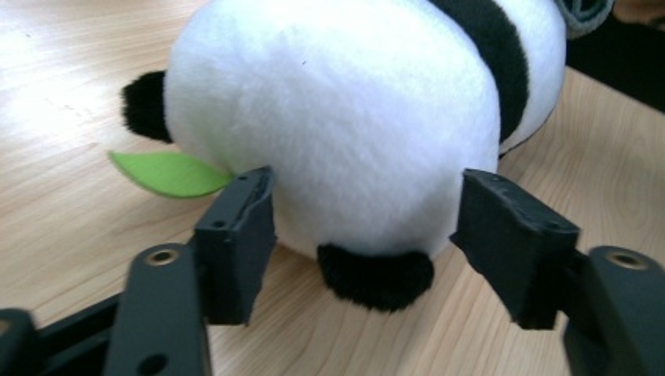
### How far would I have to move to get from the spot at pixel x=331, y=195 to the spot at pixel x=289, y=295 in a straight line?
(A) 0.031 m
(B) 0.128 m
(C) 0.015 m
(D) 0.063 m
D

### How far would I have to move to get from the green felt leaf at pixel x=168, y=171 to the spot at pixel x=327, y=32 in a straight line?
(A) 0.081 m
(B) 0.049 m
A

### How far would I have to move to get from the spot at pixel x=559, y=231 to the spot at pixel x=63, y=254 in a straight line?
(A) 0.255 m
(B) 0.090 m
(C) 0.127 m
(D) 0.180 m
D

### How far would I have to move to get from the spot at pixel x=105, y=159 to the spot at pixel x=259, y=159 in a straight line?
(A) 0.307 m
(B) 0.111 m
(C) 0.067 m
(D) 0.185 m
B

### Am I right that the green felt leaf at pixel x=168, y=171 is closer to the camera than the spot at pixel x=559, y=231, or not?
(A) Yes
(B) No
B

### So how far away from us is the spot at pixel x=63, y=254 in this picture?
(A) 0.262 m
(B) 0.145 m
B

